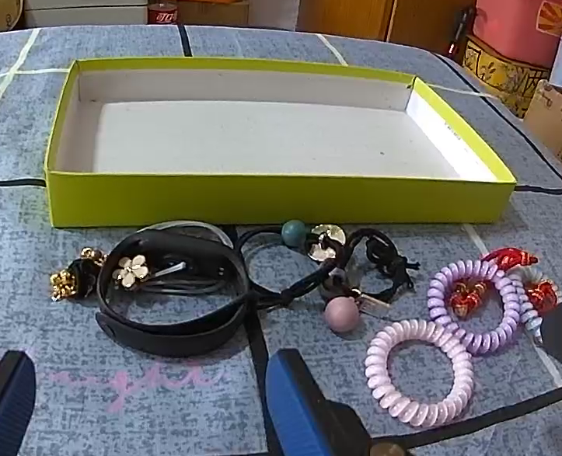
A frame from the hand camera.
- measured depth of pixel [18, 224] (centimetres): 21
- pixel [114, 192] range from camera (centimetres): 21
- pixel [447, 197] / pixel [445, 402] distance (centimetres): 13
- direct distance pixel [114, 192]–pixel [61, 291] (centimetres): 5
